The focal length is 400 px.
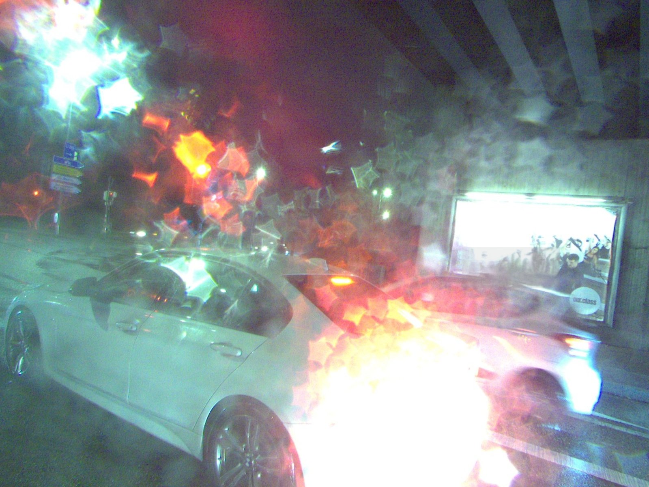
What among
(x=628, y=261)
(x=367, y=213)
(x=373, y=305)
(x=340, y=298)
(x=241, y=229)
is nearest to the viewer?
(x=340, y=298)

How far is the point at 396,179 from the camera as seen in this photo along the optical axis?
3696 centimetres

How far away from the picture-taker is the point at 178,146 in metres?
64.0

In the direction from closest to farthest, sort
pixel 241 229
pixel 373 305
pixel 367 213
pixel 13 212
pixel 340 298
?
pixel 340 298, pixel 373 305, pixel 367 213, pixel 13 212, pixel 241 229

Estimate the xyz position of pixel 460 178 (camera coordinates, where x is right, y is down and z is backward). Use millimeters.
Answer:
(3716, -1702, -10874)

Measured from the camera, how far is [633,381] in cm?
612

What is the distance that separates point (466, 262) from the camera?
10.5 meters

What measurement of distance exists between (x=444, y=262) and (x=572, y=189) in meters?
3.47

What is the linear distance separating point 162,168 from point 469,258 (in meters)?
37.6

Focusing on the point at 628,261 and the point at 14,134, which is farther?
the point at 14,134

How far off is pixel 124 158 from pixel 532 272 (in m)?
58.3

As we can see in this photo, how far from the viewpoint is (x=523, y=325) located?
4.41 m

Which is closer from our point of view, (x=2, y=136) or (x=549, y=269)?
(x=549, y=269)

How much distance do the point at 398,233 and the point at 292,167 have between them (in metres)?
14.5

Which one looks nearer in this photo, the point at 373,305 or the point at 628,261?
the point at 373,305

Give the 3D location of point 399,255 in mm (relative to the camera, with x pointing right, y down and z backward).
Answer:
(2796, 445, -14843)

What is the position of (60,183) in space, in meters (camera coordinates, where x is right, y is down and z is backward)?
(-15.99, -3.49, -24.73)

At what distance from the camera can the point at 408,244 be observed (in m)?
15.4

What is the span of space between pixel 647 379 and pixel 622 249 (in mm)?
3501

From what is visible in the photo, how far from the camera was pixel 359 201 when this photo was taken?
118 feet

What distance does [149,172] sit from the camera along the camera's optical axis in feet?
136

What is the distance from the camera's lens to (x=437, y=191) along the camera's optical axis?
11.2m

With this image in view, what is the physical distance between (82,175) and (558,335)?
28.3 metres
